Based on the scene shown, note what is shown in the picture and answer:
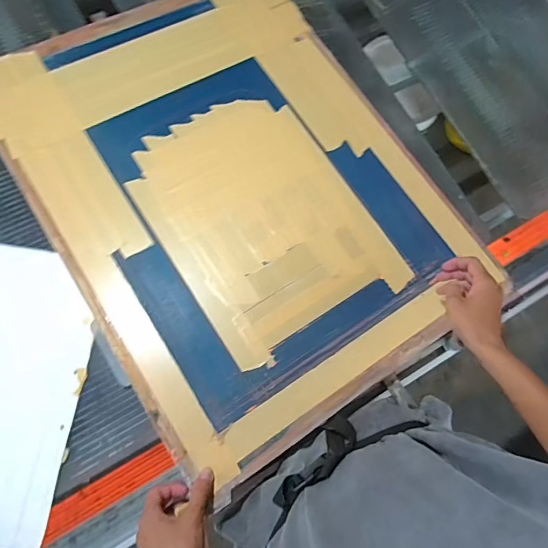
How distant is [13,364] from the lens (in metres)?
0.621

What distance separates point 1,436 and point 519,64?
1152mm

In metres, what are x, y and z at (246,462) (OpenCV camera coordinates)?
(-0.036, 0.258, 0.553)

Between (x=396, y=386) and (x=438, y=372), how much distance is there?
0.835m

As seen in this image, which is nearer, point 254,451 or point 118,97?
point 254,451

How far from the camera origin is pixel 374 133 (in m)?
0.722

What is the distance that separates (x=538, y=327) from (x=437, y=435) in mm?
1361

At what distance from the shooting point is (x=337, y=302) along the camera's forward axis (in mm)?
626

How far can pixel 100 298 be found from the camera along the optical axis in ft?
2.022

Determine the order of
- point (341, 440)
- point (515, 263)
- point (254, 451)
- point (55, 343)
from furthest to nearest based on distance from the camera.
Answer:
point (515, 263)
point (55, 343)
point (254, 451)
point (341, 440)

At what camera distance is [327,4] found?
85.7cm

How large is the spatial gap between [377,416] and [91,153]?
0.605m

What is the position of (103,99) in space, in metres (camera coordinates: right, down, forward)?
(-0.290, -0.299, 0.738)

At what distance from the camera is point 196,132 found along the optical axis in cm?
71.6

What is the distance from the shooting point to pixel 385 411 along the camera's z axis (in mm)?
540

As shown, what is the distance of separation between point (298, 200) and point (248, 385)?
307mm

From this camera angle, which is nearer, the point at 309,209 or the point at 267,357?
the point at 267,357

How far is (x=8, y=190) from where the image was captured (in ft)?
2.479

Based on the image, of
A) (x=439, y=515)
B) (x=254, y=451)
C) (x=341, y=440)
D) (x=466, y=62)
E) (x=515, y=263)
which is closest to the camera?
(x=439, y=515)

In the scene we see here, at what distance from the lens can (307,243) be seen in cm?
65.9

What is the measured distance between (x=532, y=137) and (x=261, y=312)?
0.662 m

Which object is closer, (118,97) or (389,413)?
(389,413)

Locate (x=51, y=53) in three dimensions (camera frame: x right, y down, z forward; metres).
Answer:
(-0.385, -0.383, 0.759)
